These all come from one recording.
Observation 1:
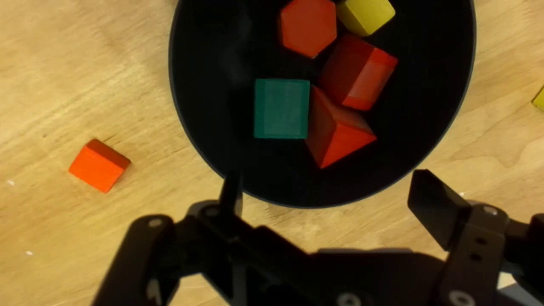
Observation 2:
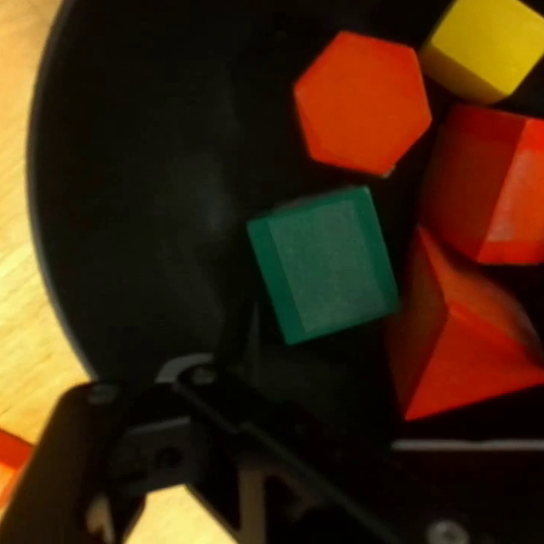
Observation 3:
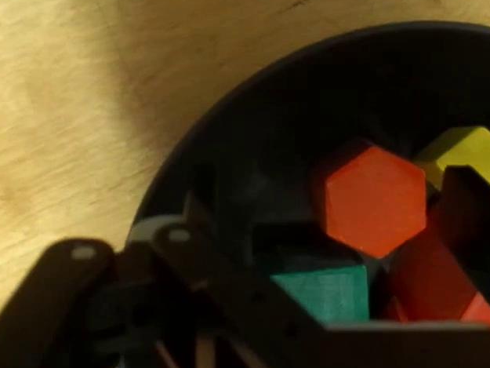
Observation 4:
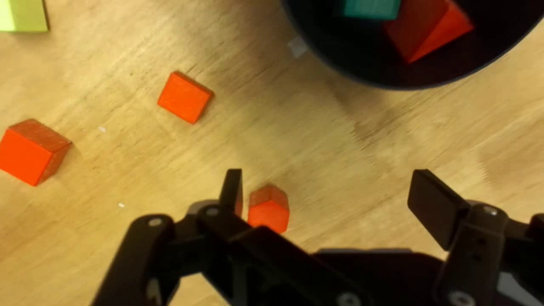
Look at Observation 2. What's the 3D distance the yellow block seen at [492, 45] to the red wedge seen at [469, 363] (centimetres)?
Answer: 8.6 cm
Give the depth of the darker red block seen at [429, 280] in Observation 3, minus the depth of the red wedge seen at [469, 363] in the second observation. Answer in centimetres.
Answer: 6.1 cm
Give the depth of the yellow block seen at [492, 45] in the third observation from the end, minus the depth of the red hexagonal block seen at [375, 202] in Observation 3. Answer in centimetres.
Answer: -4.3 cm
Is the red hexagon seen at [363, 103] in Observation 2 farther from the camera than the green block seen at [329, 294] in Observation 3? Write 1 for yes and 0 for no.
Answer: 0
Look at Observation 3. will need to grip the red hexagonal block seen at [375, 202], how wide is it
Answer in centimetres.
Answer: 3.9 cm
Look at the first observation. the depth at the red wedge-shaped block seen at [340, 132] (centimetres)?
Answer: 20.2 cm
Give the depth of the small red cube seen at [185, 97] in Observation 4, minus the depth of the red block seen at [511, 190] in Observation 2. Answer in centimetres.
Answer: 9.4 cm
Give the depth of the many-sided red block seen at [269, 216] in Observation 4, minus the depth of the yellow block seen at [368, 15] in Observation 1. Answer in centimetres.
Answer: 6.4 cm
